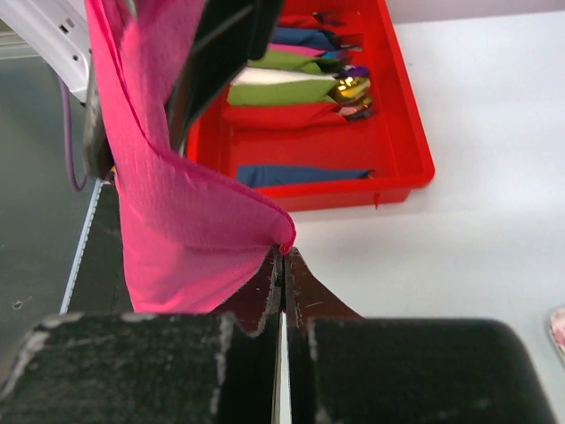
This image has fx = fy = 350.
Prompt: i need the depth for the napkin located at [177, 222]
Give it in cm. A rough figure will do. Write numbers in words.
Response: Eleven centimetres

Prompt: Say the depth of the green roll located at [350, 90]. Give it in cm. A rough figure will do. Write numbers in words.
Response: Fifty-three centimetres

Prompt: Quick one: how much further out is the surface at [273, 219] than the surface at [247, 294] (cm)? A rough figure will do. Write numbers in words.
Response: Three centimetres

Prompt: How far is the surface at [385, 114] from where the picture was taken (cm)? A rough figure will do. Write numbers in words.
Response: Fifty-two centimetres

Prompt: how far between the green roll located at [350, 90] and the napkin located at [177, 222]
Give it in cm. A rough figure will do. Write numbers in words.
Response: Forty-eight centimetres

Prompt: quick q: the surface at [62, 75] under 90 centimetres from the cam? (yes/no)
Response: Yes

Prompt: Report the depth value at the surface at [554, 54]. Give it in cm. A rough figure will do. Write numbers in words.
Response: Fifty-six centimetres

